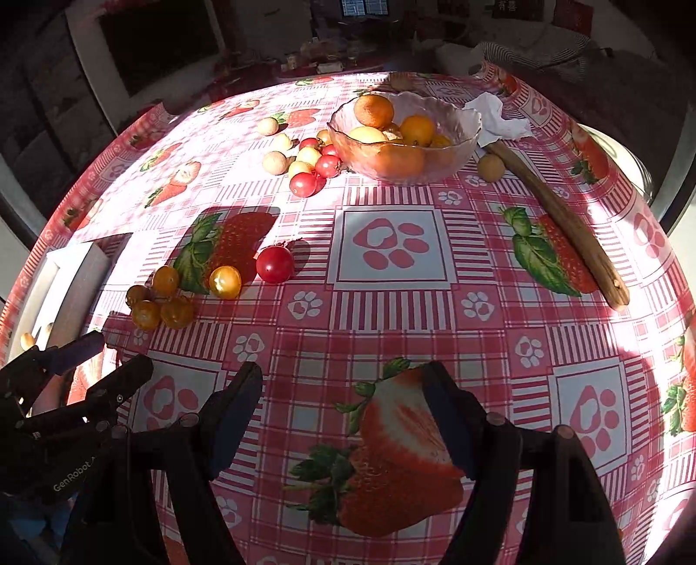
| breadth of the red tomato | 23 millimeters |
| camera proximity the lone yellow fruit vs the strawberry-print tablecloth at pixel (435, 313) | The strawberry-print tablecloth |
| the long wooden stick depth | 151 millimeters |
| camera range to the red tomato | 147 millimeters |
